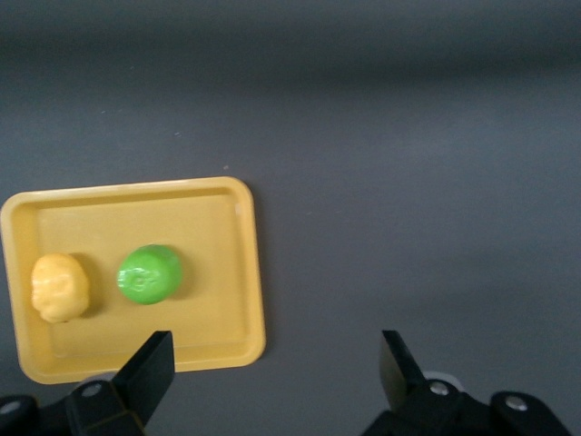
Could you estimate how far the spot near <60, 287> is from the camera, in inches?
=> Approximately 17.3 inches.
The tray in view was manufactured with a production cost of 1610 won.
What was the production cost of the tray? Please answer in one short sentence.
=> The production cost of the tray was 1610 won.
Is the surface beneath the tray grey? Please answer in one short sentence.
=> Yes, the surface beneath the tray is grey.
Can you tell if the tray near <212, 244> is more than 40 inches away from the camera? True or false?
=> False.
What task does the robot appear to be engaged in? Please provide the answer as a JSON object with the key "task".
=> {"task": "sorting or picking up toy produce using a tray"}
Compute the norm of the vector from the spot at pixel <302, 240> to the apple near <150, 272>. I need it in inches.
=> Approximately 8.2 inches.
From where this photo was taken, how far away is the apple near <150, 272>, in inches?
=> Approximately 17.0 inches.
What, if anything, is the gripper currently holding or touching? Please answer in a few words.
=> Nothing visible.
